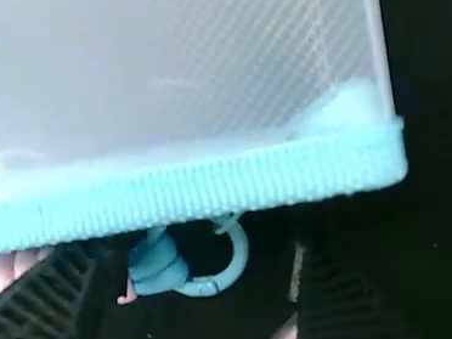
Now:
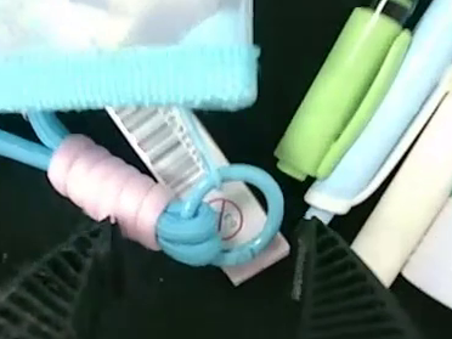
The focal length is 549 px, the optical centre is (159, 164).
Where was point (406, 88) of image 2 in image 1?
out of view
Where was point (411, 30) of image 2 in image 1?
out of view
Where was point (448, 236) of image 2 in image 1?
out of view
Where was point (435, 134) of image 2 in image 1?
out of view
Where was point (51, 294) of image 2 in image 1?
on the gripper
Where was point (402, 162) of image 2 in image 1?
out of view
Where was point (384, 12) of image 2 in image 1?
out of view
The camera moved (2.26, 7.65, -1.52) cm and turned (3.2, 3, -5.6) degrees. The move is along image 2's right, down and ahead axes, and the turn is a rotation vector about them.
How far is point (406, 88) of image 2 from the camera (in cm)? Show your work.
Same point in image 1: out of view, so can't triangulate
Depth ≈ 12.2 cm
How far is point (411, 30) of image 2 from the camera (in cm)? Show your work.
Same point in image 1: out of view, so can't triangulate
Depth ≈ 12.4 cm
